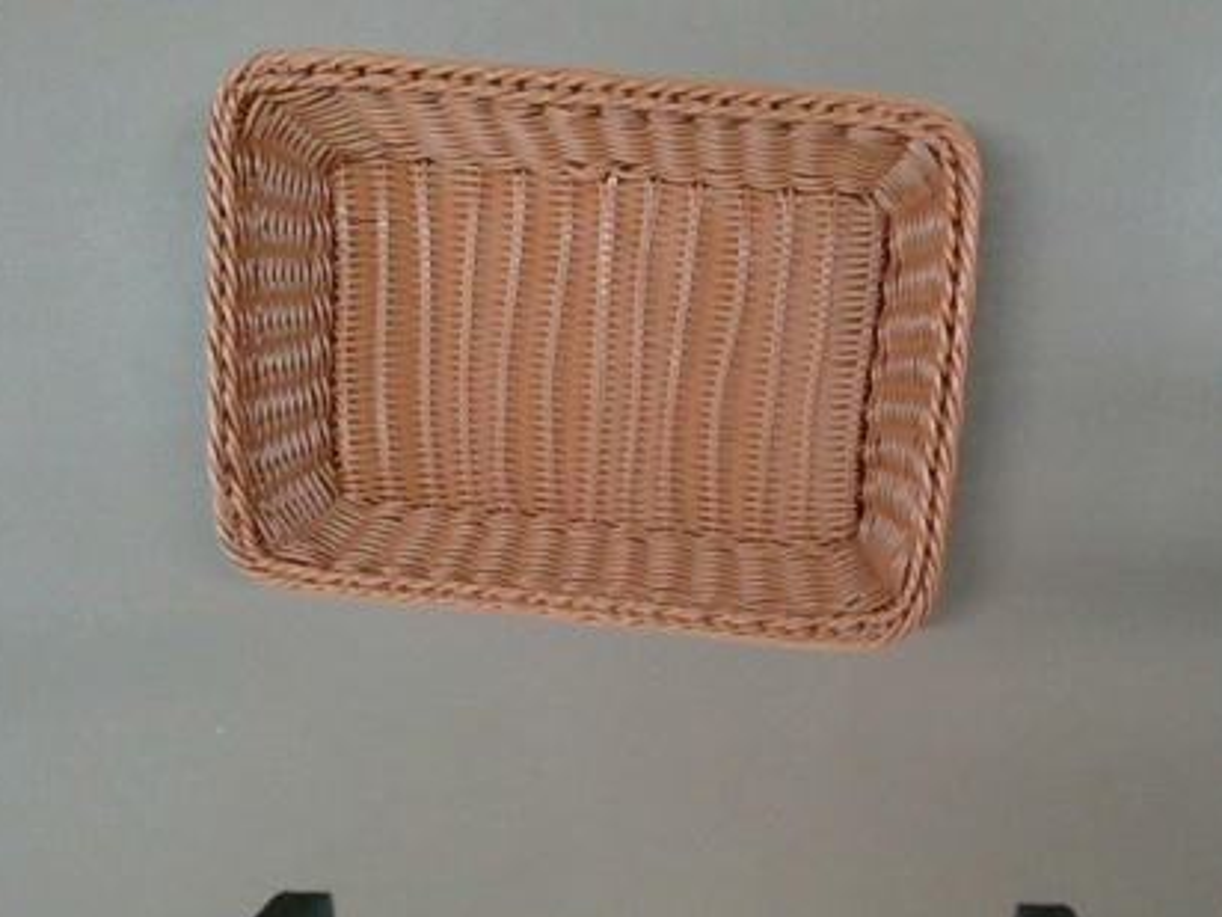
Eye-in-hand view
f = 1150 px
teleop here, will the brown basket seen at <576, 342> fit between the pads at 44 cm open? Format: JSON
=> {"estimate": true}
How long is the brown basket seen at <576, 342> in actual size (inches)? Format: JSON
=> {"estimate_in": 13.6}
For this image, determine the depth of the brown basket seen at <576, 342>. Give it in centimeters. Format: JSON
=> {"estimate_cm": 57.6}
